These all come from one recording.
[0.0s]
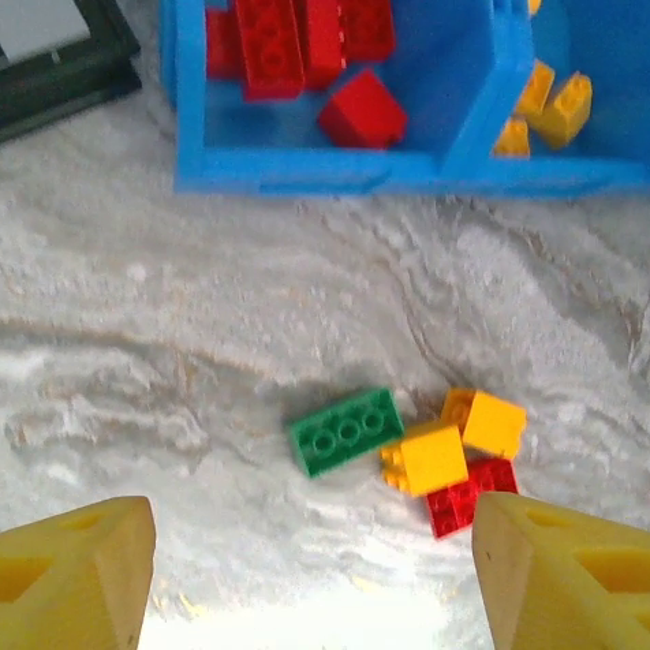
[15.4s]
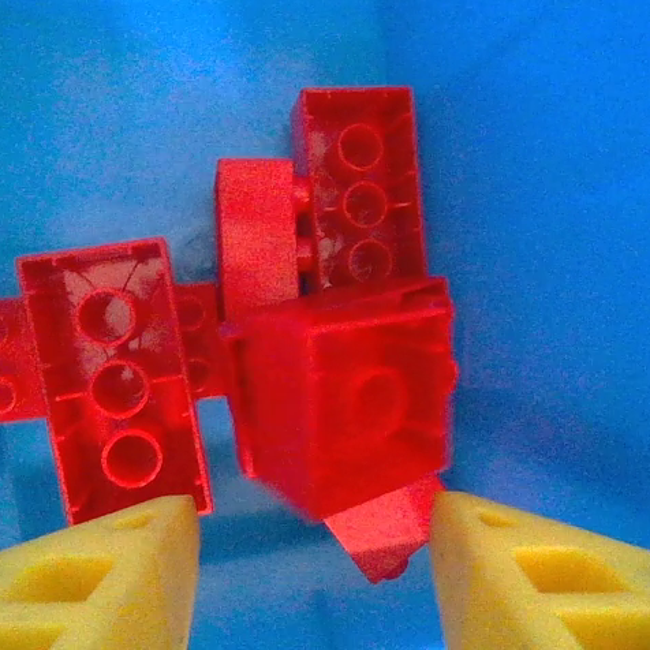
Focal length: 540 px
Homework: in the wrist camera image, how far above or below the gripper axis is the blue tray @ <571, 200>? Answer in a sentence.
Seen from the wrist camera, the blue tray @ <571, 200> sits off the gripper axis vertically, at 2.0 in up.

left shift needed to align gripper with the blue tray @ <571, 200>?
No

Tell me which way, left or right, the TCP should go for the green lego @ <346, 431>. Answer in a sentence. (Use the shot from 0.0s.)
Relative to the gripper, the green lego @ <346, 431> is on the right.

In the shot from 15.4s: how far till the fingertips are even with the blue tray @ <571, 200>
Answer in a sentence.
Along the tool axis, the blue tray @ <571, 200> sits beyond the tool tip by 1.1 in.

